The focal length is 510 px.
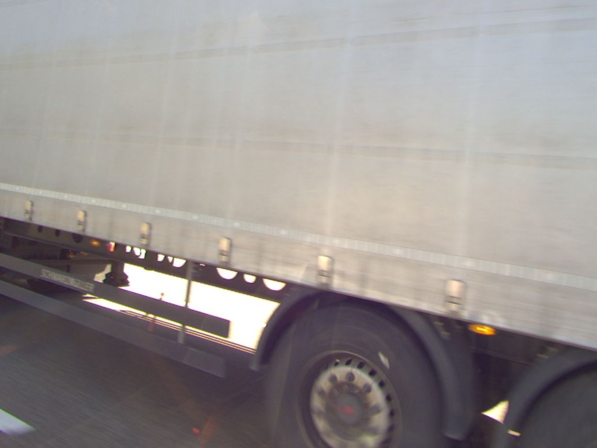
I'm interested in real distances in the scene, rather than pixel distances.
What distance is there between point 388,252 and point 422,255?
16 centimetres

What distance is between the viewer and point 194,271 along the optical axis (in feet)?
12.5

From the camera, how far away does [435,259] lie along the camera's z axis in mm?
2160

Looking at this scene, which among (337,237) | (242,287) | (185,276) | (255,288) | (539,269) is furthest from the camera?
(185,276)

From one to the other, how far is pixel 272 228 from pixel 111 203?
4.40 ft

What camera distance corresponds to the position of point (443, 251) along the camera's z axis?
2.15 meters

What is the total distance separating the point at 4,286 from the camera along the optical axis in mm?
4909

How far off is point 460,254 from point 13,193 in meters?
3.57

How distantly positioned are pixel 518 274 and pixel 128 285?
17.0 feet

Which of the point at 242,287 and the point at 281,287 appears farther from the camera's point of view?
the point at 242,287

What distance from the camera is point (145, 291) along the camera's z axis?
21.3 feet

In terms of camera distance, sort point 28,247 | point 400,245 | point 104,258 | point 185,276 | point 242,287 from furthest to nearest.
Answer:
1. point 28,247
2. point 104,258
3. point 185,276
4. point 242,287
5. point 400,245

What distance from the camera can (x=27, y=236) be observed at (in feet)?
17.3

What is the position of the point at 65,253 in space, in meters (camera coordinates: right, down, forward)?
(-2.26, 0.27, 5.04)

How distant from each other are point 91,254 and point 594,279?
150 inches

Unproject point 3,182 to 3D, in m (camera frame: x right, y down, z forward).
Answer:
(-2.38, -0.32, 4.20)

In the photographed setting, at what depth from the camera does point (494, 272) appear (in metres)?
2.05

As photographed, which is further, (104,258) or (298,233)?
(104,258)

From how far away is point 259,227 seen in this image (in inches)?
110

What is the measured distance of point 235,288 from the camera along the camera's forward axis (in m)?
3.59

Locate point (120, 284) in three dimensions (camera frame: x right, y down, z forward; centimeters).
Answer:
(-199, 64, 578)

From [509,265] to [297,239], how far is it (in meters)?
1.05

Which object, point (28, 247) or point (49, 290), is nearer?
point (49, 290)
